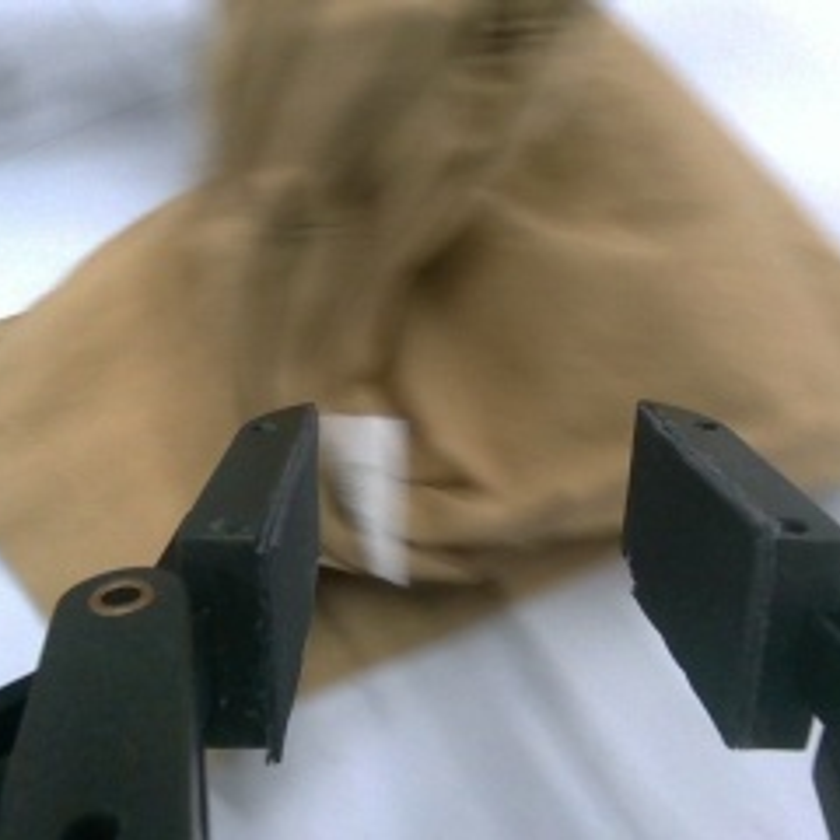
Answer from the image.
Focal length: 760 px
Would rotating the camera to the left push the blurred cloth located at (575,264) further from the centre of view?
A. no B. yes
B.
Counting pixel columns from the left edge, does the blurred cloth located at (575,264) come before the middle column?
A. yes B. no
B.
